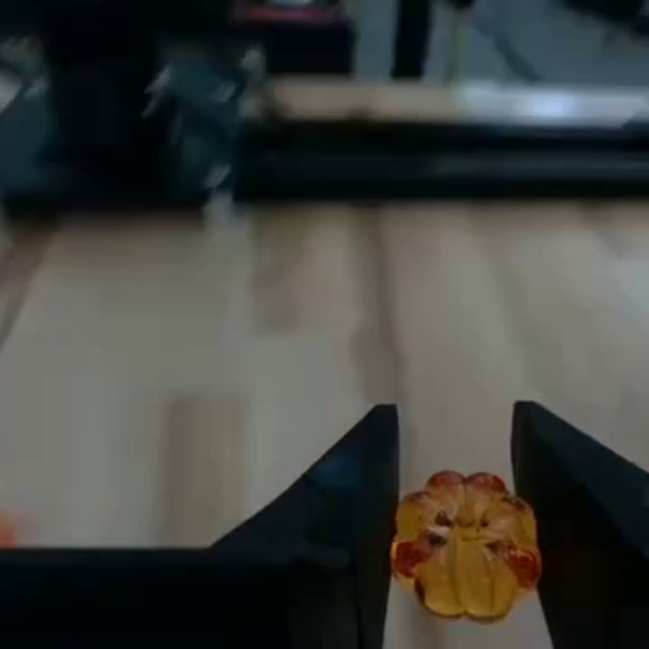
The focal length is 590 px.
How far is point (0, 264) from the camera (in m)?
0.26
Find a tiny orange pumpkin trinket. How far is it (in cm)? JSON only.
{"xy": [464, 552], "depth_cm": 8.1}
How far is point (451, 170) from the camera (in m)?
0.33
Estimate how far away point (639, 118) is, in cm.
40.5
